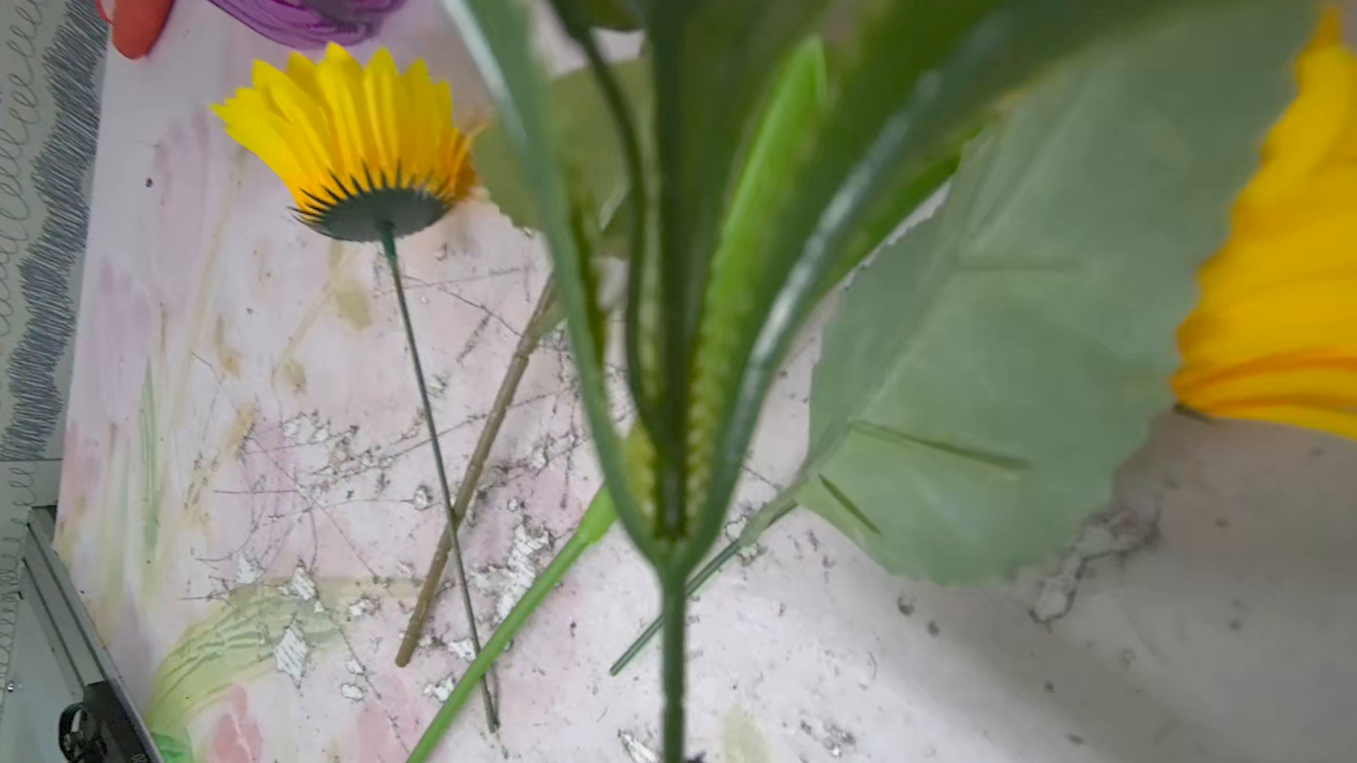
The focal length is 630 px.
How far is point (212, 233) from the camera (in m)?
0.321
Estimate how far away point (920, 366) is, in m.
0.096
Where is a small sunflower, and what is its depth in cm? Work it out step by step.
Position in the image: (348, 128)
Edge pixels: (290, 189), (428, 72)
Apparent span = √((428 - 290)² + (189 - 72)²) = 181 px
Real span ≈ 4.9 cm
Depth = focal length · real span / apparent span = 630 · 4.9 / 181 = 17.1 cm
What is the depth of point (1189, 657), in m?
0.105
